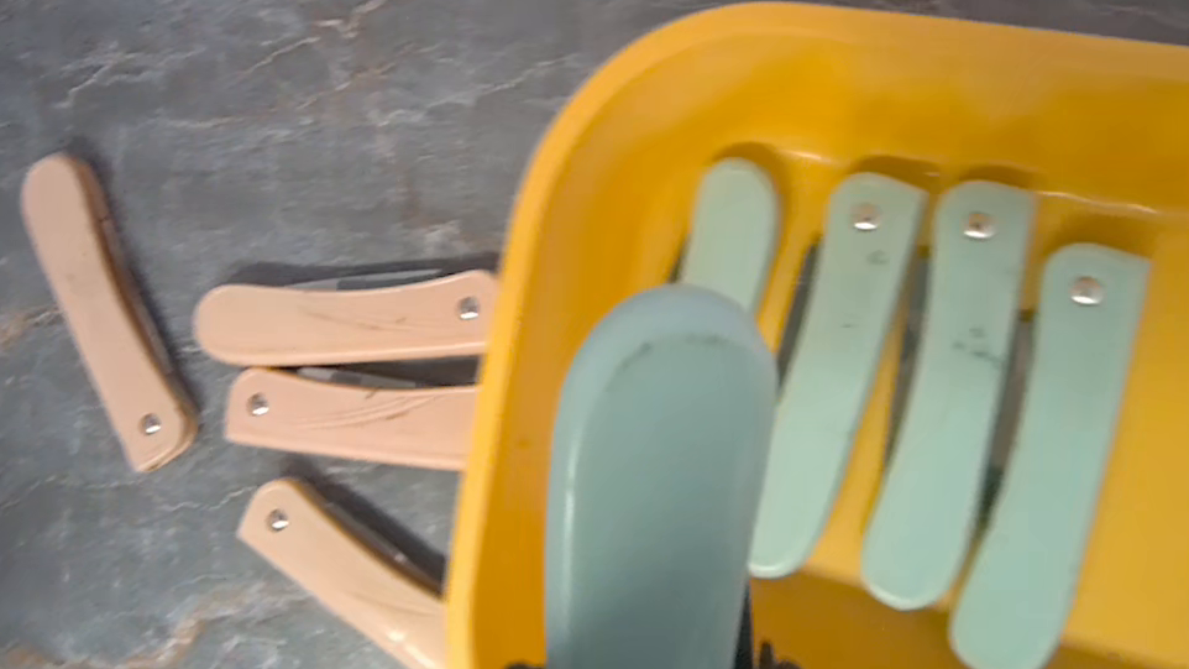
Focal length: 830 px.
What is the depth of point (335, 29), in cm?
25.0
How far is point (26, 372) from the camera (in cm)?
27.0
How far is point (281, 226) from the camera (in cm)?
25.1
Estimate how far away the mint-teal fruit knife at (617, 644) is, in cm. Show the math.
True size ≈ 2.1 cm
Opposite edges: (546, 638), (735, 655)
Apparent size = √((735 − 546)² + (655 − 638)²) = 190 px
Distance = focal length × true size ÷ apparent size = 830 × 2.1 ÷ 190 = 9.2 cm
